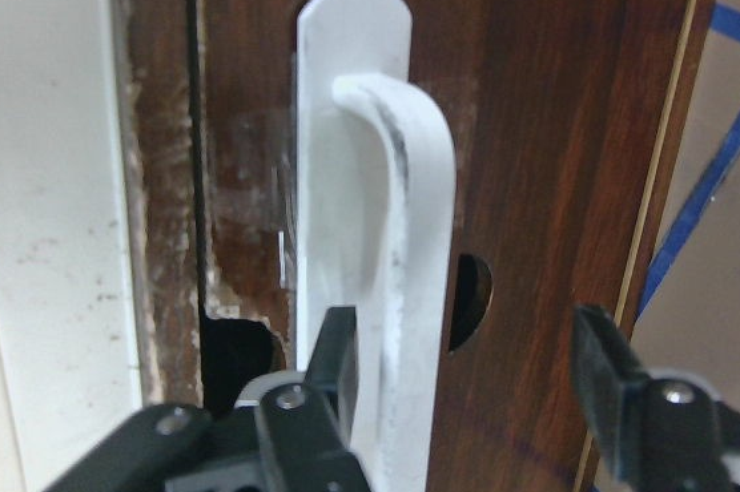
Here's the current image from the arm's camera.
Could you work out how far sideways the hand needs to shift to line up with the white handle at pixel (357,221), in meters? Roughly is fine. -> Around 0.03 m left.
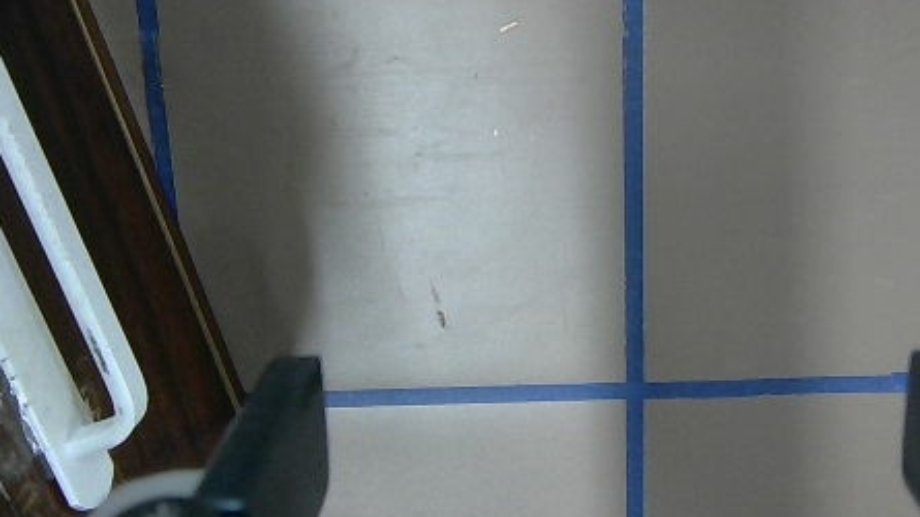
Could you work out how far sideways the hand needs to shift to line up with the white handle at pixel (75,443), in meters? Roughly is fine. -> Around 0.18 m left.
